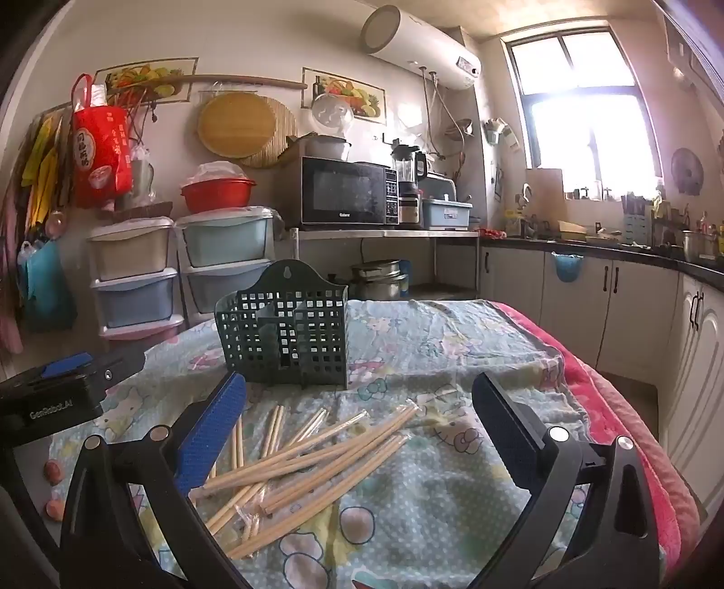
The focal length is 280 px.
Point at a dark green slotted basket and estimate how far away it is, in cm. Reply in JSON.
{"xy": [283, 330], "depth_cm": 34.8}
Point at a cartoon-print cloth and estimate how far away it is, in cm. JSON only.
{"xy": [431, 516], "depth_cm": 14.9}
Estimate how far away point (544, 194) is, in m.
1.567
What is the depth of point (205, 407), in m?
0.079
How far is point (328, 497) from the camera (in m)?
0.173
